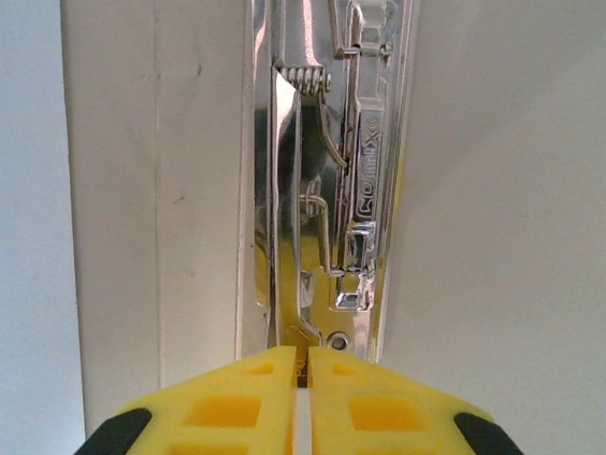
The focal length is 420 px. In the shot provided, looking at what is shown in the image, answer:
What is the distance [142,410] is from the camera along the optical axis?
6.3 cm

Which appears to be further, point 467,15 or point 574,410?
point 574,410

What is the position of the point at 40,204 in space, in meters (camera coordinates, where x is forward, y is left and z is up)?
(0.094, 0.060, 0.005)

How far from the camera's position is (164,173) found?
9.2 centimetres

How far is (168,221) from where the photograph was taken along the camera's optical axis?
0.096m

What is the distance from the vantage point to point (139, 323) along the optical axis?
0.330ft

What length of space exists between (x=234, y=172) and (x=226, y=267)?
0.073 feet

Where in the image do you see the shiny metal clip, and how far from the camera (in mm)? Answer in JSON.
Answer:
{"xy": [322, 196], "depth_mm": 89}

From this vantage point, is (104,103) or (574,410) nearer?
(104,103)

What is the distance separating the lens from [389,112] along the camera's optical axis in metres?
0.089

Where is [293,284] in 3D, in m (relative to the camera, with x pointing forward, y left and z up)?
(0.091, 0.002, -0.012)

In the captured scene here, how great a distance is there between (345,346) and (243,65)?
6.6cm

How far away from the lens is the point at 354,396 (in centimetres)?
6.8

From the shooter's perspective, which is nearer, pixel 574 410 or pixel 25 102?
pixel 25 102

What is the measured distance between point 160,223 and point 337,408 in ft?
0.190

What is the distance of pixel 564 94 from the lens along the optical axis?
10.0 cm

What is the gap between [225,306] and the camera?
0.334 ft

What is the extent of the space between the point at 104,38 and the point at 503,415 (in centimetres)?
13.6
